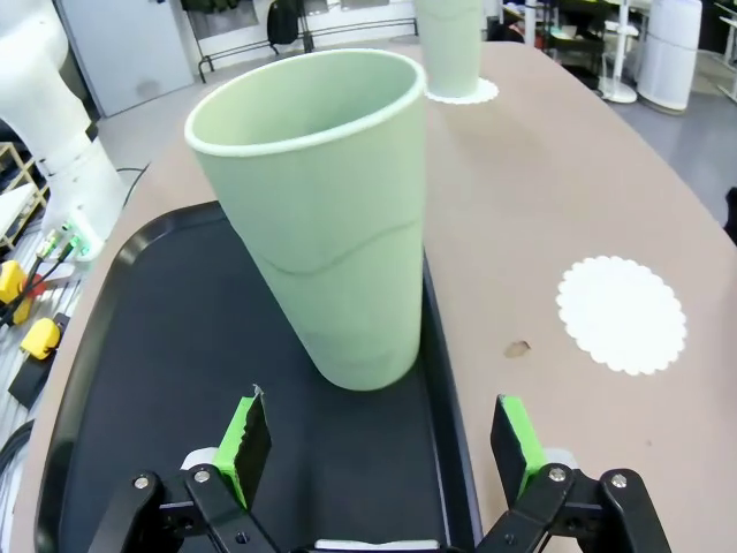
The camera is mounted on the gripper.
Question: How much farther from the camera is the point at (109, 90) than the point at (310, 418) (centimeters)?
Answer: about 291.2 cm

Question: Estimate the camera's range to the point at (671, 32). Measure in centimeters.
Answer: about 171.2 cm

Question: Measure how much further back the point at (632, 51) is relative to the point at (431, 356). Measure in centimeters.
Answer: about 204.3 cm

